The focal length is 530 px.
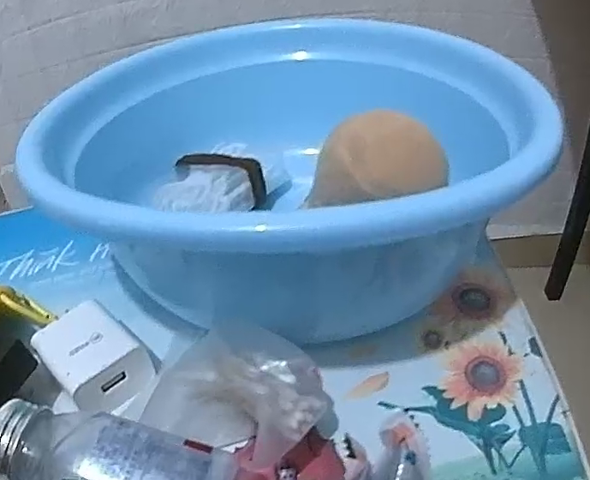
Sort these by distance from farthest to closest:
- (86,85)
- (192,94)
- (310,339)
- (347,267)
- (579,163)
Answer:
(579,163) > (192,94) > (86,85) > (310,339) > (347,267)

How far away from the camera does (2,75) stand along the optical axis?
2.445ft

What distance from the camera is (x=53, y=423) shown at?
0.477 feet

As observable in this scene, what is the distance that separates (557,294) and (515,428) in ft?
3.058

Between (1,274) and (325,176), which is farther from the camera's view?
(1,274)

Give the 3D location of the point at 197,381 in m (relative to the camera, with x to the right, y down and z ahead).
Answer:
(-0.033, 0.048, 0.173)

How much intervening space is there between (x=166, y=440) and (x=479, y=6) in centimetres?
82.3

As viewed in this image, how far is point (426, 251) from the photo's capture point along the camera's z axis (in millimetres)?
189

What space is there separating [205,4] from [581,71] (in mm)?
643

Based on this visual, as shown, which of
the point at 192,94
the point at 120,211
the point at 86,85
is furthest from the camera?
the point at 192,94

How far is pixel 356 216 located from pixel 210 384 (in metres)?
0.077

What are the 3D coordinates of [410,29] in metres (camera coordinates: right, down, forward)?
(0.077, -0.135, 0.312)

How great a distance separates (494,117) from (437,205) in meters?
0.136

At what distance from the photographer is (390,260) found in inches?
7.24

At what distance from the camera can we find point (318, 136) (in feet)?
1.149

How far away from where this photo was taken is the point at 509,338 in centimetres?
23.0

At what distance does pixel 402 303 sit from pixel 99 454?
13.2 cm

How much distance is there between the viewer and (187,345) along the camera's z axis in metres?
0.237

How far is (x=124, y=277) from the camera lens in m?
0.284

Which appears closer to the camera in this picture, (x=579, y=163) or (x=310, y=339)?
(x=310, y=339)

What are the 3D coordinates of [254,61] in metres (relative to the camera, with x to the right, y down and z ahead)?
(-0.023, -0.122, 0.344)

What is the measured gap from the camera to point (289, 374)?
16.5 cm

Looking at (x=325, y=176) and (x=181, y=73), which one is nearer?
(x=325, y=176)
